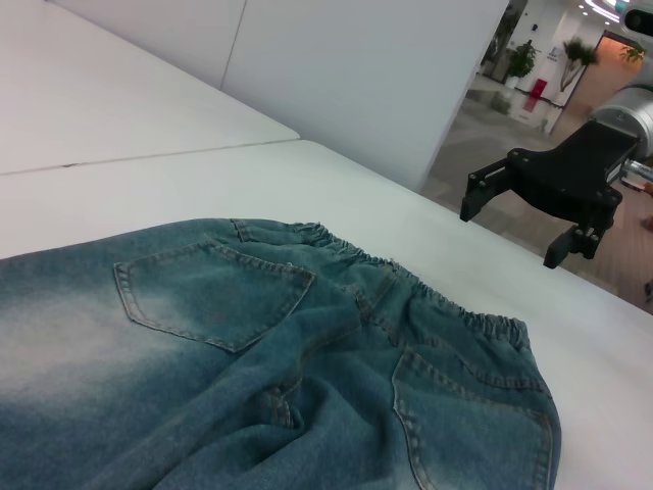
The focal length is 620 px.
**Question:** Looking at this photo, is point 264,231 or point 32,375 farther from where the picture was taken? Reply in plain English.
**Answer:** Looks like point 264,231.

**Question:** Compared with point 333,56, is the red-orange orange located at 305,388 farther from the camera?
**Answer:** I can't find the red-orange orange in this picture.

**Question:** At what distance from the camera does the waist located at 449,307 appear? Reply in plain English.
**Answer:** Looks like 48.6 cm.

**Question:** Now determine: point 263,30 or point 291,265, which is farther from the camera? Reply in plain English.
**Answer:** My answer is point 263,30.

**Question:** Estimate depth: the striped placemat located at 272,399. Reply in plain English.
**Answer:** I can't answer that: there isn't a striped placemat in the photo.

